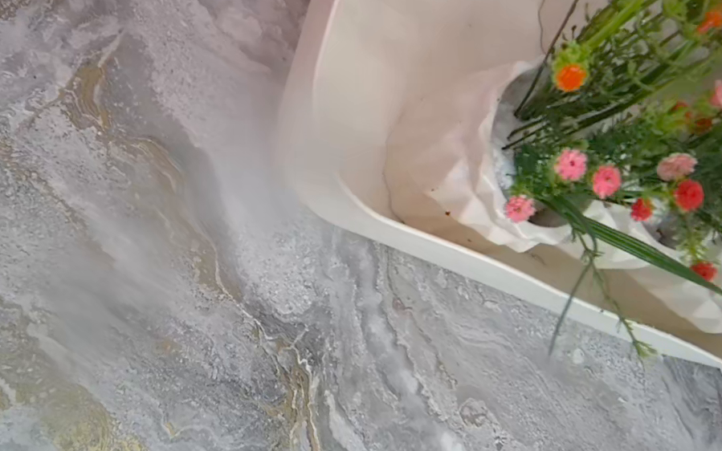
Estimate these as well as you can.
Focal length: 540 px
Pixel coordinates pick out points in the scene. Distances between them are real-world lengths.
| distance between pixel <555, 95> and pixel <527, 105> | 18 millimeters |
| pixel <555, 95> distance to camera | 255 millimeters |
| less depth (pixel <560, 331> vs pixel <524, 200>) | pixel <524, 200> |
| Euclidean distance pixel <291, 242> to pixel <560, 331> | 204 millimeters |
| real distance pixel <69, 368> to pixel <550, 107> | 249 millimeters |
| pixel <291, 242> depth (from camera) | 296 millimeters |
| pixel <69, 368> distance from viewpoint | 239 millimeters |
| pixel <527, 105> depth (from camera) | 272 millimeters |
